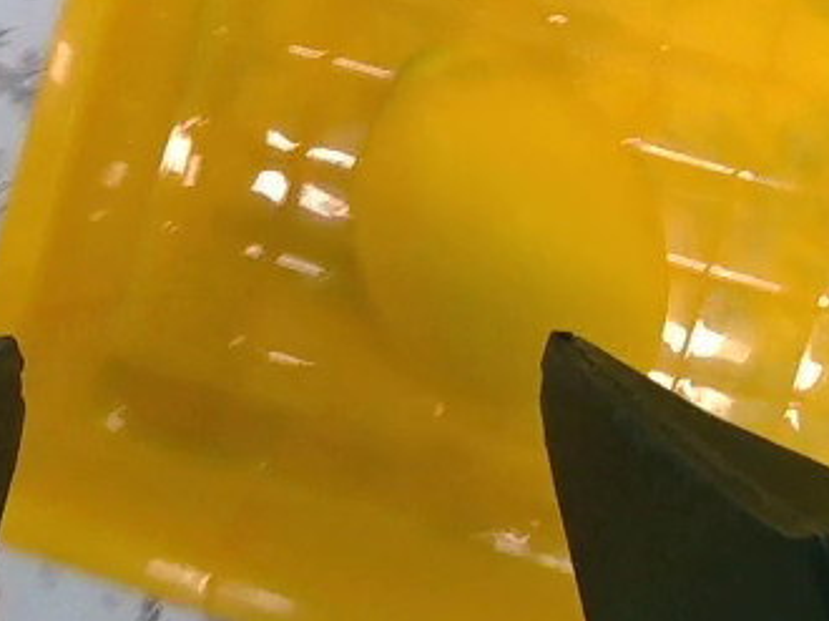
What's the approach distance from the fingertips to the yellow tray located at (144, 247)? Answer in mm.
The fingertips would draw level with the yellow tray located at (144, 247) after a forward move of 83 millimetres.
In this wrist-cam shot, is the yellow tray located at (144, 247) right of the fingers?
no
